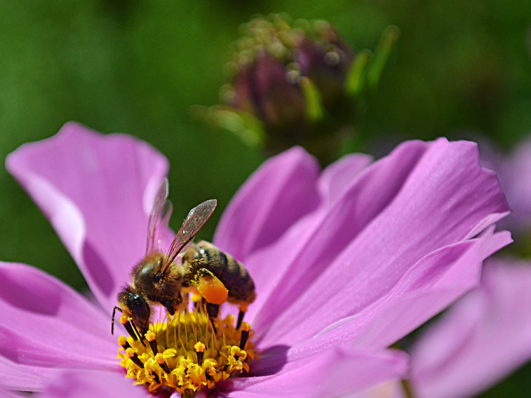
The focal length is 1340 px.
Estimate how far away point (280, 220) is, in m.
0.142
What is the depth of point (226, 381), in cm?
12.7
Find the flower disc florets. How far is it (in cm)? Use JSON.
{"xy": [188, 351], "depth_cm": 13.0}
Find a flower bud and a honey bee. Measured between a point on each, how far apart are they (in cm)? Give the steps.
Flower bud: at (289, 85), depth ≈ 14.5 cm
Honey bee: at (160, 265), depth ≈ 13.2 cm
Difference across the image ≈ 2.4 cm
Depth difference = 14.5 − 13.2 = 1.3 cm
Distance = √(difference across the image² + depth difference²) = √(2.4² + 1.3²) = 2.7 cm
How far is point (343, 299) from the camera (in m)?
0.128
